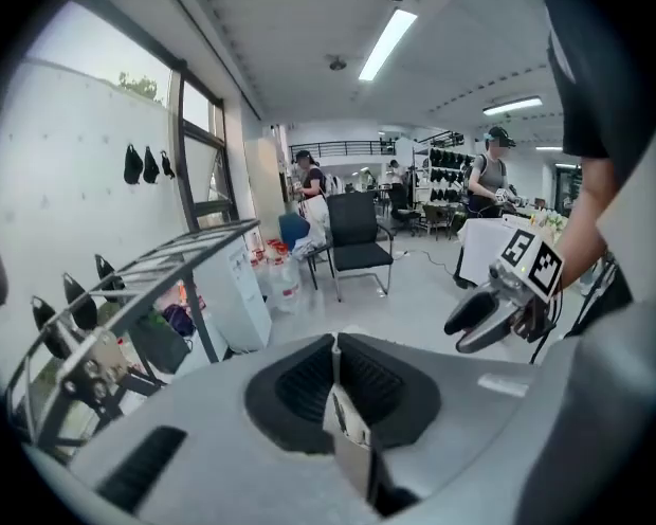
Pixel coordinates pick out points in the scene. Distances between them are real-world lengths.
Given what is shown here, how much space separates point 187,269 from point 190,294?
0.061 meters

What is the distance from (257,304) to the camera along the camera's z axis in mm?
1095

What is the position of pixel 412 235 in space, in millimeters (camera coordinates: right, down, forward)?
(1810, -574, 3168)

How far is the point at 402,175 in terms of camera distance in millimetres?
4211

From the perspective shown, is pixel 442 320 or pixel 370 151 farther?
pixel 370 151

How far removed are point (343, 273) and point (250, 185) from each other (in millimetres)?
1696

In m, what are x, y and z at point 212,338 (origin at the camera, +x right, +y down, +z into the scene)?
(-0.754, 0.498, 0.864)

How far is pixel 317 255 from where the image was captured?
2659mm

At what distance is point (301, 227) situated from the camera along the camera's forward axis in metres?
1.858

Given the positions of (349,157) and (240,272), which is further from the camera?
(349,157)

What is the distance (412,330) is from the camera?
1075 mm

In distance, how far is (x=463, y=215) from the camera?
4.125 ft

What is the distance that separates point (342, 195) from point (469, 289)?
5.412ft

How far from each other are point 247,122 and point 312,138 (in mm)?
3519

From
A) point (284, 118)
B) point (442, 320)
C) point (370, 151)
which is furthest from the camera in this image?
point (370, 151)

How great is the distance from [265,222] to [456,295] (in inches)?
95.50

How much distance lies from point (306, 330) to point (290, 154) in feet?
18.620

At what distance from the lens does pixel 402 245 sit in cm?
270.2

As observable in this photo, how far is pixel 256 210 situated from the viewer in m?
2.009

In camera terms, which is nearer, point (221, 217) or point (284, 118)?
point (221, 217)

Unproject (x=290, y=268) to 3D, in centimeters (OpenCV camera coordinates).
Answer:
(-33.7, 5.3, 141.5)

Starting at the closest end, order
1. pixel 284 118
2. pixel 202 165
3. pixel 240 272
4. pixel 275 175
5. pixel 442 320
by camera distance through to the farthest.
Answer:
pixel 240 272, pixel 442 320, pixel 202 165, pixel 275 175, pixel 284 118

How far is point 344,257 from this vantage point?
55.79 inches
